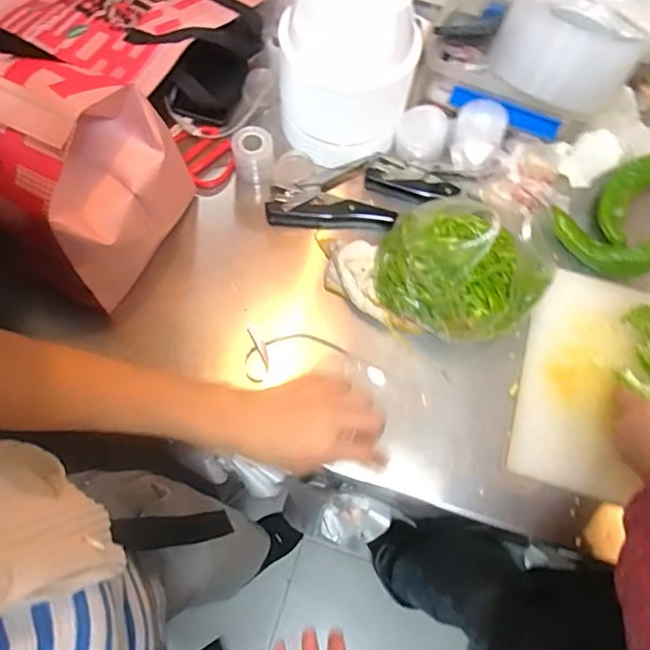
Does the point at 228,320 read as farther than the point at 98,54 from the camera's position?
No

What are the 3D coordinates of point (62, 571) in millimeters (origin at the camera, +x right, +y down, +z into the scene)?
(-122, 115, 258)

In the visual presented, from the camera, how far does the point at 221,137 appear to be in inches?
29.77

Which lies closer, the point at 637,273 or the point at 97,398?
the point at 97,398

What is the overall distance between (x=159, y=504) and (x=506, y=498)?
377 mm

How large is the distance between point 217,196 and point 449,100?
35.0 centimetres

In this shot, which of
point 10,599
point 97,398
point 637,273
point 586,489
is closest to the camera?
point 10,599

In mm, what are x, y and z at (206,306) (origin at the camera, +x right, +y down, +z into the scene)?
(-147, -23, 685)

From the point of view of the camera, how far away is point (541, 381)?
2.165 ft

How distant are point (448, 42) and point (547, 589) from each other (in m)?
0.730

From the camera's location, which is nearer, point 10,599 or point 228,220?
point 10,599

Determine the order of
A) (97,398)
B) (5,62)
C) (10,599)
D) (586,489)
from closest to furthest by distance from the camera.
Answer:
(10,599) < (97,398) < (5,62) < (586,489)

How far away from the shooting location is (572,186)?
0.776 metres

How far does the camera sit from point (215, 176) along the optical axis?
2.451 ft

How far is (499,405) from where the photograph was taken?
2.168 feet

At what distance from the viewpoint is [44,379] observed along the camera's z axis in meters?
0.376

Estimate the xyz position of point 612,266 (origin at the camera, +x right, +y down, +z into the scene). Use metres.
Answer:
(0.371, -0.076, 0.722)

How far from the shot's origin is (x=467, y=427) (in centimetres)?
65.9

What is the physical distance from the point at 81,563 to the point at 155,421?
0.133 m

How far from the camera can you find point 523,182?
718 millimetres

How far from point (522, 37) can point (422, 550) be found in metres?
0.849

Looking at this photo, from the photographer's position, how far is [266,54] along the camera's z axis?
79.1cm

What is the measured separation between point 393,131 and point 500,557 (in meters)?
0.677
